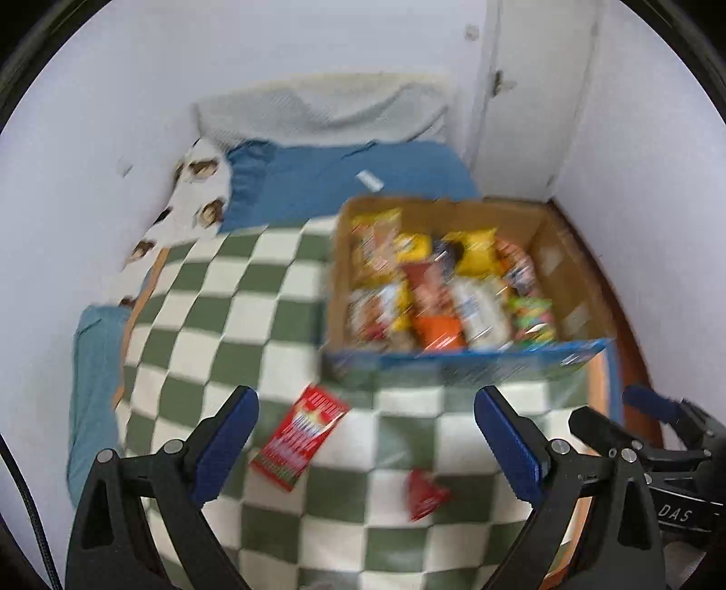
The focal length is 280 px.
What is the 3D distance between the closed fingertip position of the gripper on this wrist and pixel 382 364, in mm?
126

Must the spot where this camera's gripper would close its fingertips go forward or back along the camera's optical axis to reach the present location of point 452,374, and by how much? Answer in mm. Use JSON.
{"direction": "forward", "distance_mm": 146}

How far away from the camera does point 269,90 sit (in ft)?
3.64

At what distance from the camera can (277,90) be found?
1.12m

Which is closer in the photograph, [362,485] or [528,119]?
[362,485]

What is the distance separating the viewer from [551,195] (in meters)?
1.85

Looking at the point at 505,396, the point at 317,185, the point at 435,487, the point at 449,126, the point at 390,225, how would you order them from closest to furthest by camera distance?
the point at 435,487
the point at 505,396
the point at 390,225
the point at 317,185
the point at 449,126

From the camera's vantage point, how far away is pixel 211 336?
0.36 m

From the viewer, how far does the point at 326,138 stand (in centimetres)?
137.8

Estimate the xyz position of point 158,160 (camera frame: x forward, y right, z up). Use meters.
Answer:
(0.909, -0.966, 0.687)

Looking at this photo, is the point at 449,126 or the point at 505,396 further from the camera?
the point at 449,126

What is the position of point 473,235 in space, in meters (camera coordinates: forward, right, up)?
(0.399, 0.168, 0.109)

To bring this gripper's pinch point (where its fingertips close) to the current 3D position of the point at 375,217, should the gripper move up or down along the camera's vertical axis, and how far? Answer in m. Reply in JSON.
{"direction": "up", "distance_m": 0.157}

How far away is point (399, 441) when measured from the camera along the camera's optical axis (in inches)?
11.85

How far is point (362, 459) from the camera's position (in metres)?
0.29

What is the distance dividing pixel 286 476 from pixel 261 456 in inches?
1.51

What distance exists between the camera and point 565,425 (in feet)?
0.91

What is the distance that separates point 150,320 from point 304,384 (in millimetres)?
312

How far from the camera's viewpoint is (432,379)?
11.39 inches

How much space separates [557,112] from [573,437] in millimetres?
2076

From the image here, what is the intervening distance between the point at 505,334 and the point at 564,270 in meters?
0.15

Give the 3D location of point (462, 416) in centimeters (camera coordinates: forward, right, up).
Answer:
(30.4, 11.9, -13.3)

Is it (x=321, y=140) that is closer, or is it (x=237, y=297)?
(x=237, y=297)

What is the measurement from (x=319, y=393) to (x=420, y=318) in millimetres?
153

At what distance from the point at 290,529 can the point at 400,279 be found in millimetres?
343

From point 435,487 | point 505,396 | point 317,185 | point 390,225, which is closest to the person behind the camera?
point 435,487

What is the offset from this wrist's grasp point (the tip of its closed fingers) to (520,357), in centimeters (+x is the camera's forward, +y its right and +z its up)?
(10.7, 15.2, -1.4)
